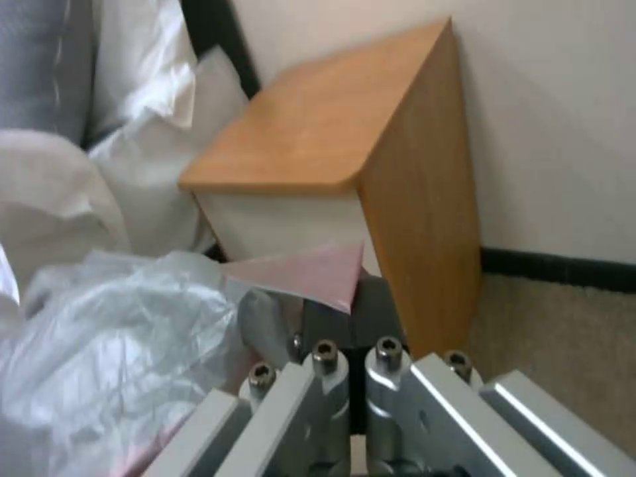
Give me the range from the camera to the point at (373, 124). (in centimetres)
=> The camera is 38.9 centimetres from the point at (373, 124).
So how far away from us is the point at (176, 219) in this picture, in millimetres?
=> Roughly 646 millimetres.
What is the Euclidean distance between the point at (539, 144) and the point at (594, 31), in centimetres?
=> It comes to 14.5 centimetres.
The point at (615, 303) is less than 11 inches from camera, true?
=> nope
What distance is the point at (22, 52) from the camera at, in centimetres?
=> That's 54.7 centimetres.
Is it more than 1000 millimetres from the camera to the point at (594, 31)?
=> nope
